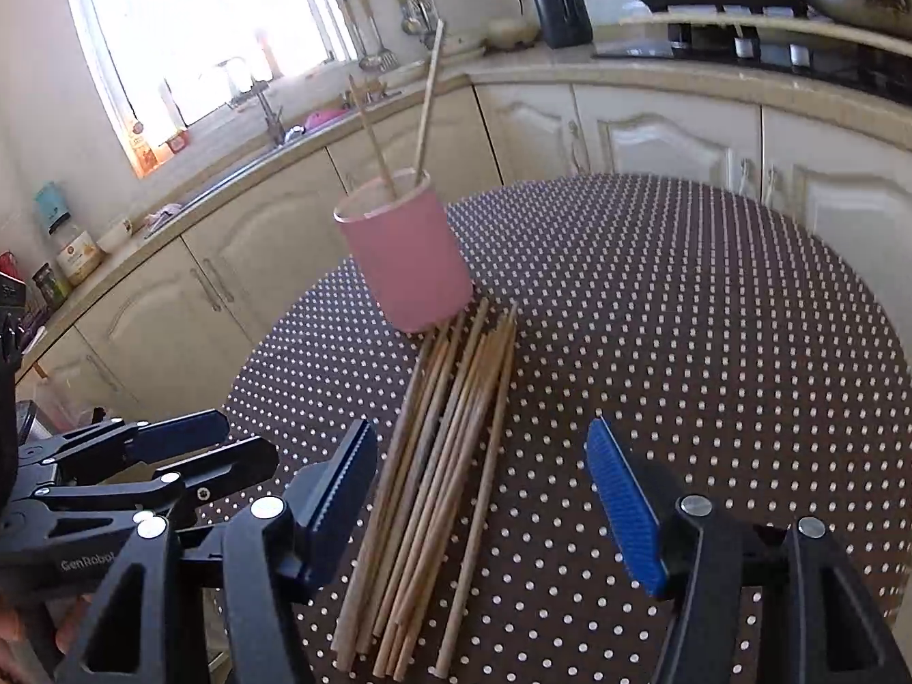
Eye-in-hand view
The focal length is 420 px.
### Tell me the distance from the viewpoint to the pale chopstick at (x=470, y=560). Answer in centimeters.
approx. 18.4cm

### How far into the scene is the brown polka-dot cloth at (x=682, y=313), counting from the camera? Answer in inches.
approx. 10.7in

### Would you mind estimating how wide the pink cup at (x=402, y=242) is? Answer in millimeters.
approx. 76mm

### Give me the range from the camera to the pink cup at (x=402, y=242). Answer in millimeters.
approx. 292mm

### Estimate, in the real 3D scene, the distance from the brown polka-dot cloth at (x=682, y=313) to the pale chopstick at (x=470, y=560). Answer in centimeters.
approx. 21.0cm

